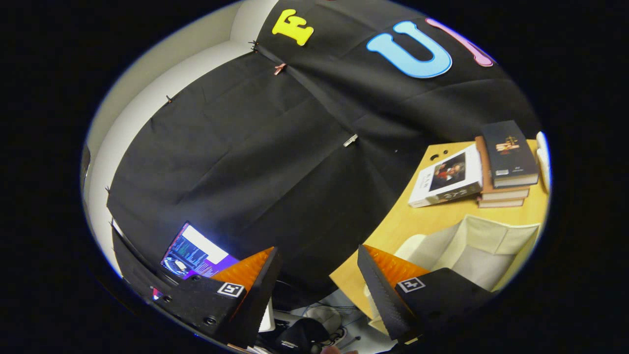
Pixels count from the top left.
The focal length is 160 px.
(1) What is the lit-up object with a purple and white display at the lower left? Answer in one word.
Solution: Screen
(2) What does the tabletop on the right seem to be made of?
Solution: Light-coloured wood
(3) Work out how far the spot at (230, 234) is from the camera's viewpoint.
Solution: The spot at (230, 234) sits about 29.7 in away.
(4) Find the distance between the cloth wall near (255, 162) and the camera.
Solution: It's roughly 31.0 in from the lens.
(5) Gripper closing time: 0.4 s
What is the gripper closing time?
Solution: The gripper closing time is 0.4 s.
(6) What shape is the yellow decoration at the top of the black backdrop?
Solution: It is shaped like the letter F.
